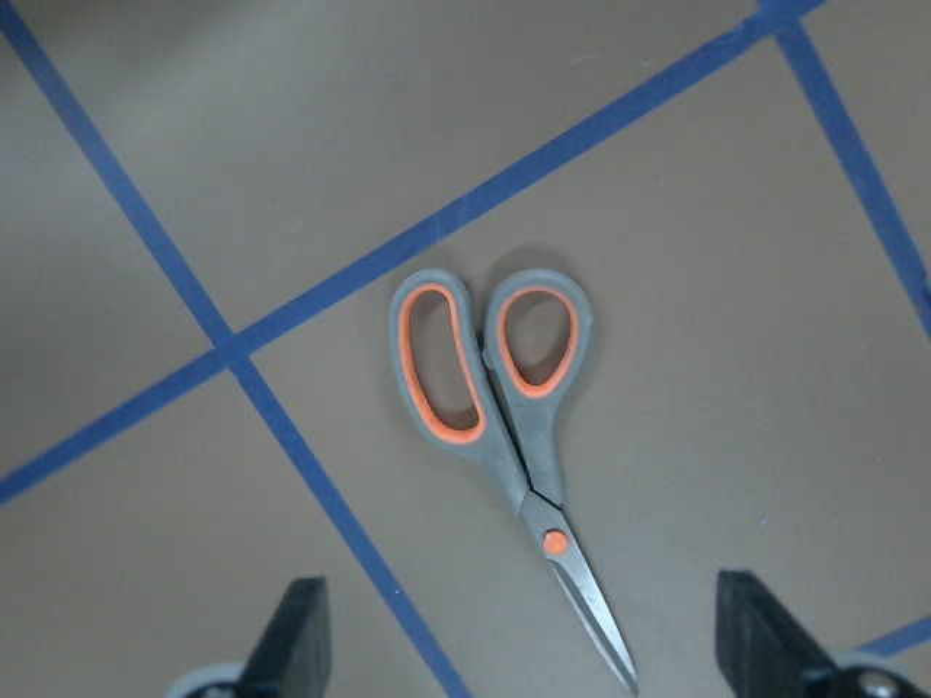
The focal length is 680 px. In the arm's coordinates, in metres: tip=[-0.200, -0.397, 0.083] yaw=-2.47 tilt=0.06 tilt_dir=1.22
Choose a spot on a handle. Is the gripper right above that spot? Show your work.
Handle: at (483, 444)
Spot straight below the gripper: (514, 476)
Error right in the picture ≈ -0.011 m
Error up in the picture ≈ 0.012 m
Picture right, in the arm's axes = (cos(yaw), sin(yaw)) = (cos(-2.47), sin(-2.47)) = (-0.783, -0.622)
Picture up, in the arm's axes = (-sin(yaw), cos(yaw)) = (0.622, -0.783)
Move = error right × picture right + error up × picture up = -0.011 × (-0.783, -0.622) + 0.012 × (0.622, -0.783) = (0.016, -0.003) m
Goal = tip + move = (-0.200, -0.397) + (0.016, -0.003) = (-0.184, -0.400) m
Length of the move = √(0.016² + (-0.003)²) = 0.016 m
Lined up (within 0.02 m)? 0.016 < 0.02, so yes
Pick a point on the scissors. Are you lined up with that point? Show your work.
Scissors: at (515, 451)
Spot straight below the gripper: (514, 476)
Error right in the picture ≈ 0.000 m
Error up in the picture ≈ 0.009 m
Picture right, in the arm's axes = (cos(yaw), sin(yaw)) = (cos(-2.47), sin(-2.47)) = (-0.783, -0.622)
Picture up, in the arm's axes = (-sin(yaw), cos(yaw)) = (0.622, -0.783)
Move = error right × picture right + error up × picture up = 0.000 × (-0.783, -0.622) + 0.009 × (0.622, -0.783) = (0.006, -0.007) m
Goal = tip + move = (-0.200, -0.397) + (0.006, -0.007) = (-0.194, -0.404) m
Length of the move = √(0.006² + (-0.007)²) = 0.009 m
Lined up (within 0.02 m)? 0.009 < 0.02, so yes
